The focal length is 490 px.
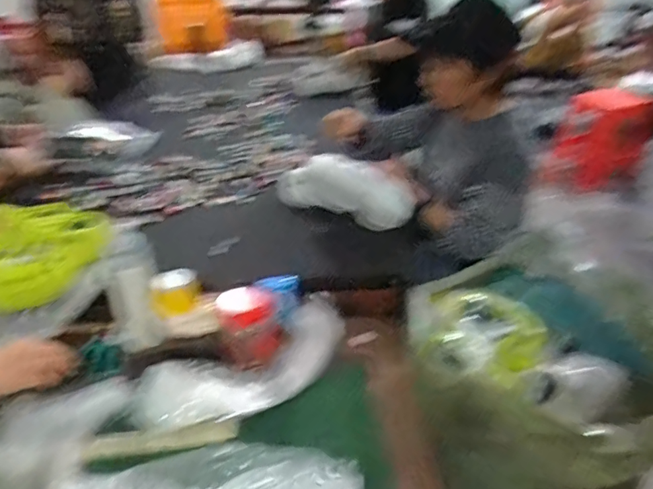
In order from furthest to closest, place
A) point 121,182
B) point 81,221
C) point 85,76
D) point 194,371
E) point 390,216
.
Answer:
point 85,76 > point 121,182 > point 390,216 > point 81,221 > point 194,371

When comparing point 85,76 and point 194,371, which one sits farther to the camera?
point 85,76

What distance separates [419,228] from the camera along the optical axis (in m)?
1.222

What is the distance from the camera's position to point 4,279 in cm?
91.5

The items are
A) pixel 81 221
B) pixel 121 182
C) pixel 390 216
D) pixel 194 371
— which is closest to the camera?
pixel 194 371

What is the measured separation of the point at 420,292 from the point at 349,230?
35.2cm

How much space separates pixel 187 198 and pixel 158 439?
0.639 meters

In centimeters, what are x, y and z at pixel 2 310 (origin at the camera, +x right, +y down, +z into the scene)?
(-62.0, 12.7, 93.4)

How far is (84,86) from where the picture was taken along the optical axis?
2280mm

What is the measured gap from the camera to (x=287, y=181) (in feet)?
4.108

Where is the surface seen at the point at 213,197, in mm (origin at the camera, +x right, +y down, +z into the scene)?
(-310, -127, 1330)

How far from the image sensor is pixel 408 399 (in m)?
0.841

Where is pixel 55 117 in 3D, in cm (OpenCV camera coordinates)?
(-111.6, -52.5, 200.8)

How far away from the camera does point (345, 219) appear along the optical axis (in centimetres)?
120.7

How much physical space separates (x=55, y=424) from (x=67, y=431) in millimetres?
22

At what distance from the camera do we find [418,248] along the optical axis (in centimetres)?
125.4

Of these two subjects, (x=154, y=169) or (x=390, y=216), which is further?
(x=154, y=169)

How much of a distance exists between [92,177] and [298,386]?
93.6 centimetres

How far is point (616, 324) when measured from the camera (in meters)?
0.870

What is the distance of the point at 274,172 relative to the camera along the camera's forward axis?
144.4 centimetres

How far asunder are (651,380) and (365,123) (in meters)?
0.872

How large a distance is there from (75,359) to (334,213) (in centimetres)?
63.3

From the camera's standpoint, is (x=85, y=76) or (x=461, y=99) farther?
(x=85, y=76)
